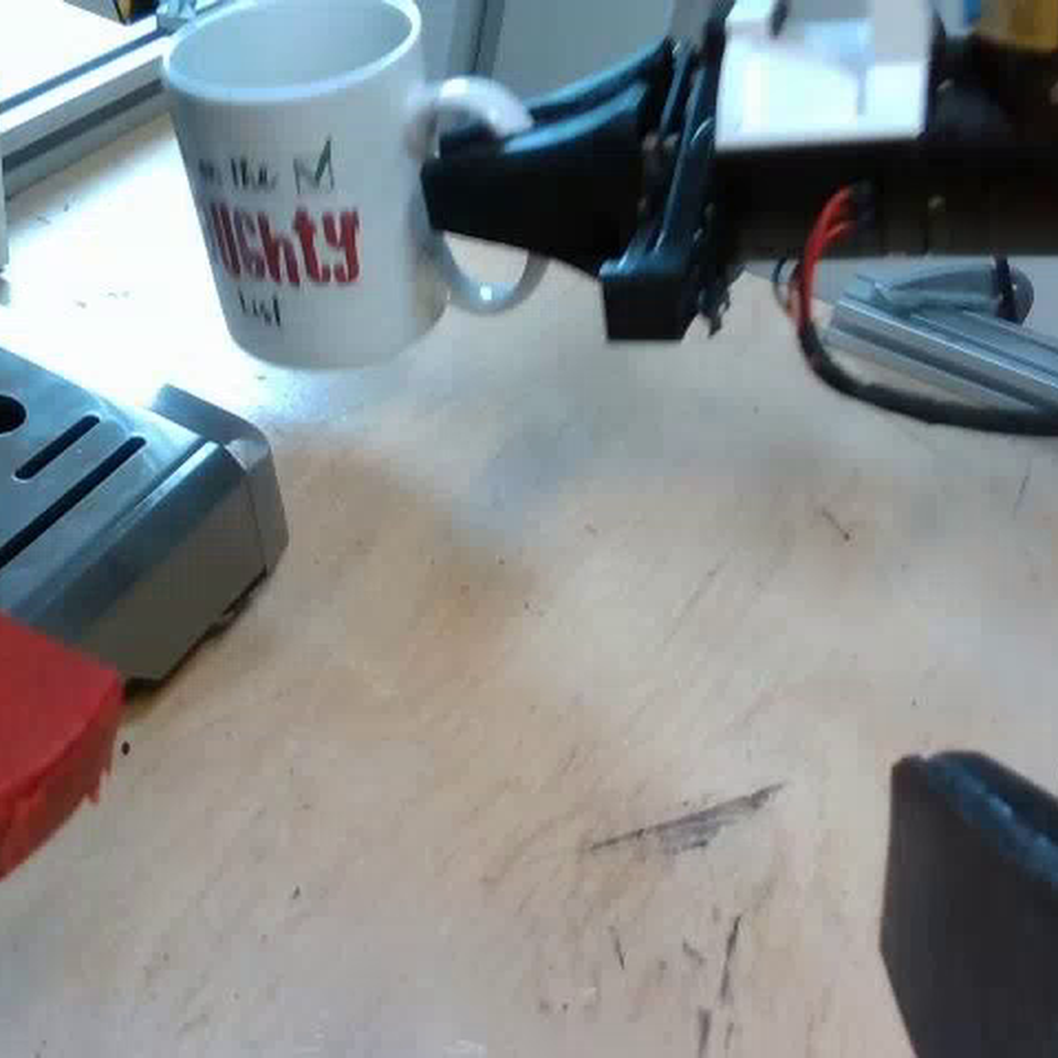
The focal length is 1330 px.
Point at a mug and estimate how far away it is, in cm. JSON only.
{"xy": [305, 109], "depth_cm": 37.3}
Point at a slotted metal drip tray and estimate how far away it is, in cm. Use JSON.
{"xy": [113, 527], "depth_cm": 35.1}
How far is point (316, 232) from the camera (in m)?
0.40
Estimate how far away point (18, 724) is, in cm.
13.2
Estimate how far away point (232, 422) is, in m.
0.40
